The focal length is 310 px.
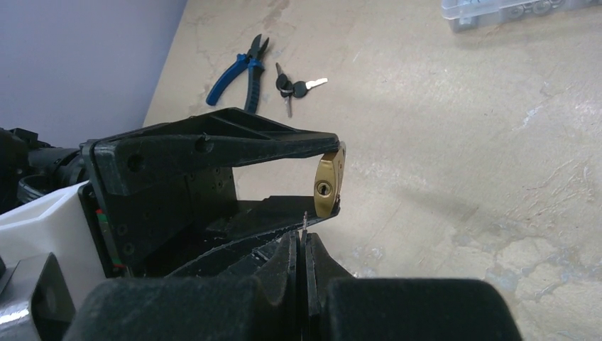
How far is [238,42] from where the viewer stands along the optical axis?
531 mm

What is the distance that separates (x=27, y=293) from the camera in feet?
0.328

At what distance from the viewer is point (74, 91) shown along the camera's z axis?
1.938ft

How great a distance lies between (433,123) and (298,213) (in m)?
0.207

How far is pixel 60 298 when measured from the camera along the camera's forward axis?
0.390ft

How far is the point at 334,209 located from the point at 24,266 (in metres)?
0.142

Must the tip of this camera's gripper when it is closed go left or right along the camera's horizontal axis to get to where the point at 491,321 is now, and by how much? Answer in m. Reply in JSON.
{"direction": "right", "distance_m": 0.021}

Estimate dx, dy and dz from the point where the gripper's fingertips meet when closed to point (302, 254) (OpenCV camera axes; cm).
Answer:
(0.1, 0.1, -4.5)

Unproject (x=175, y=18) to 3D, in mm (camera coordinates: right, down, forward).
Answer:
(-288, -342, 670)

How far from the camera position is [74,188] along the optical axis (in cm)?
13.7

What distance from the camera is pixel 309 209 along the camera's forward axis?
19.5 centimetres

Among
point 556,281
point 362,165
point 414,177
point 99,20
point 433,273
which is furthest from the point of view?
point 99,20

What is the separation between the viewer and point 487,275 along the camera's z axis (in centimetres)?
27.6

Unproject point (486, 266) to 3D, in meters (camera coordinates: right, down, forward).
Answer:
(0.163, 0.083, 0.278)

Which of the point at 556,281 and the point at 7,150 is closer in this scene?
the point at 7,150

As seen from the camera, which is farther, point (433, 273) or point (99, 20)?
point (99, 20)

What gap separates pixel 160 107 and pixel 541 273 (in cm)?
67.5

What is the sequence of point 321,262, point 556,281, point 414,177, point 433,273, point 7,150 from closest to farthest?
point 321,262 < point 7,150 < point 556,281 < point 433,273 < point 414,177

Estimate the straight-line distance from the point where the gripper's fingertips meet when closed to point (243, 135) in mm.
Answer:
74

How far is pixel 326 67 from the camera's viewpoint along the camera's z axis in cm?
41.5

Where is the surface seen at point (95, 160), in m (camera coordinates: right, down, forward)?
(-0.088, -0.006, 0.127)

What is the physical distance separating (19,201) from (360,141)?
1.000 feet

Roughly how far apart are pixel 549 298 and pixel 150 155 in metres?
0.312

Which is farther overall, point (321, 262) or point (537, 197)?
point (537, 197)

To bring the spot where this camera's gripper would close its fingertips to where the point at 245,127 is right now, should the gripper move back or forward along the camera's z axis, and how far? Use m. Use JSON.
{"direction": "forward", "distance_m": 0.058}

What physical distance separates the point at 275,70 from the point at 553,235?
39.4 cm

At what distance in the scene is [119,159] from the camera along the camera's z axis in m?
0.125
